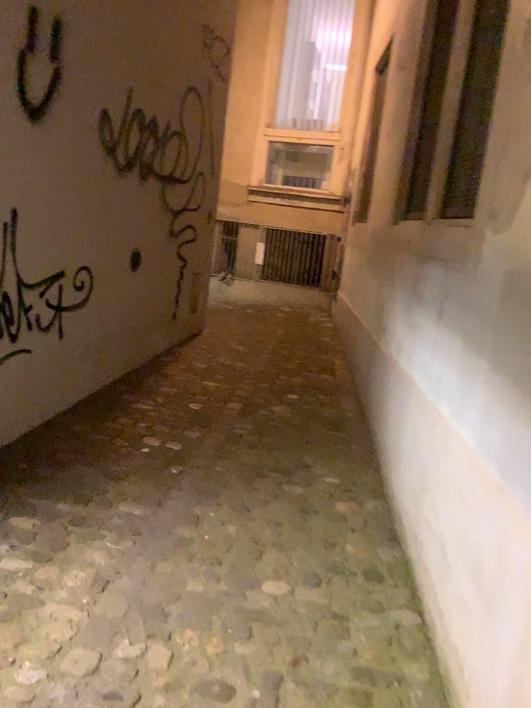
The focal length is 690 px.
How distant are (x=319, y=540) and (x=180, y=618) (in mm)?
667

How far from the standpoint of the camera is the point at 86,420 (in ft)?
10.7

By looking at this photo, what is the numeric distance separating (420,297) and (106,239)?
1579 mm

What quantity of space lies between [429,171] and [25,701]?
269 cm

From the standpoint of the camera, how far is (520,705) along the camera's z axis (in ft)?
4.38

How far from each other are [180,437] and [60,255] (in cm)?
99

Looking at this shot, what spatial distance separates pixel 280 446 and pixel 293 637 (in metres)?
1.38

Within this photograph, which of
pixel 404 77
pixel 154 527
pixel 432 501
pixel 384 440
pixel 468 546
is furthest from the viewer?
pixel 404 77

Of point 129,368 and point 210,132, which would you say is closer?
point 129,368

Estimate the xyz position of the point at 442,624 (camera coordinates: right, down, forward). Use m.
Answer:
(0.50, 0.76, 1.96)

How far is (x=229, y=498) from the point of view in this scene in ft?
8.85

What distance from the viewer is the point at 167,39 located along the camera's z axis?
3.67 metres

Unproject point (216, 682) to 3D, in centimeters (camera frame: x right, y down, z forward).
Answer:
(-12, 83, 175)

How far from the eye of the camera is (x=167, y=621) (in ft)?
6.40

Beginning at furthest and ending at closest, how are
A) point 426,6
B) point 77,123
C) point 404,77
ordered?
point 404,77
point 426,6
point 77,123

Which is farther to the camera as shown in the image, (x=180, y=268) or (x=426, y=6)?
(x=180, y=268)

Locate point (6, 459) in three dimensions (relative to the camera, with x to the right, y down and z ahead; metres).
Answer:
(-1.04, 0.42, 2.77)

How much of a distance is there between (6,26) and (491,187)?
1.76 metres

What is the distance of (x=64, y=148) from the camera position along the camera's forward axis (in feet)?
9.45

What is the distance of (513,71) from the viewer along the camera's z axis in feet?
6.60

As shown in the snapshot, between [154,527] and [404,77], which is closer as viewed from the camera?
[154,527]

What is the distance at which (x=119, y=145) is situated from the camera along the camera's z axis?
11.0ft

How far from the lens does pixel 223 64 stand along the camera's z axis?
455 centimetres
